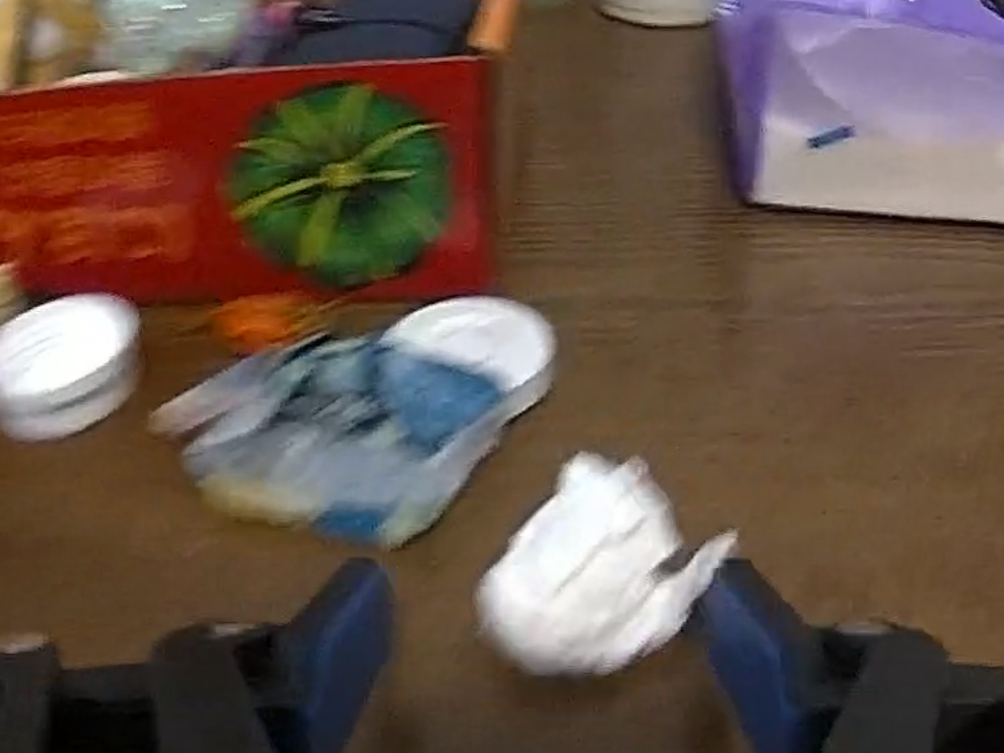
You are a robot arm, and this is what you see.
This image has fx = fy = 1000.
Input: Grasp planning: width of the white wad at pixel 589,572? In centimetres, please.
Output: 3.4 cm.
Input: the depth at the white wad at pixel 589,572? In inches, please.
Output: 6.7 in.
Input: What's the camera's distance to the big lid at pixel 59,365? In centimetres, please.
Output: 22.3 cm.
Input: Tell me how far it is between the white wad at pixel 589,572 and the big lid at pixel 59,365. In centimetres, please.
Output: 14.1 cm.
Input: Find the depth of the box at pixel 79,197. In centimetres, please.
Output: 24.3 cm.
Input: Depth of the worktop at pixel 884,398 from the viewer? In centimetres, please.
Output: 23.5 cm.
